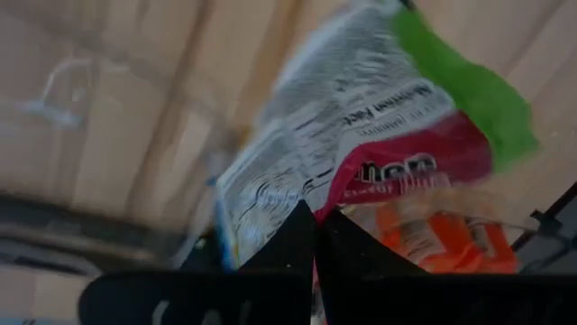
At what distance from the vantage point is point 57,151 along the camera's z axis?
0.254 m

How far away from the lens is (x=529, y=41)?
272 mm

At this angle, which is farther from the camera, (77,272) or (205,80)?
(77,272)

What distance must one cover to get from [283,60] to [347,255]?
211mm

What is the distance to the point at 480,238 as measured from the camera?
0.892ft

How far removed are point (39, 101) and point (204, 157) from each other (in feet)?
0.445

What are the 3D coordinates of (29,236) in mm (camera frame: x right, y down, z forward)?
(-253, 69, 279)

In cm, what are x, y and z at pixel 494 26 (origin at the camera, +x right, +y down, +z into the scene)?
(18.3, -12.5, 26.0)

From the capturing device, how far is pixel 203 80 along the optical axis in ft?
0.801

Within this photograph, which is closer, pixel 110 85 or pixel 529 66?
pixel 110 85

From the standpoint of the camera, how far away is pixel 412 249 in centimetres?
23.9

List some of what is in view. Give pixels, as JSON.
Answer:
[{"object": "packet", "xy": [361, 154]}]

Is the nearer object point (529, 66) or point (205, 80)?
point (205, 80)

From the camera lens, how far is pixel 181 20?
220mm

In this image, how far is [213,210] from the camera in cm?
31.1

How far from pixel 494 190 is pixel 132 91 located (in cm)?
41.6

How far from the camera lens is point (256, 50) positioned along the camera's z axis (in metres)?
0.239

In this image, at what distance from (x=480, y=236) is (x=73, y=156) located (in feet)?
1.261
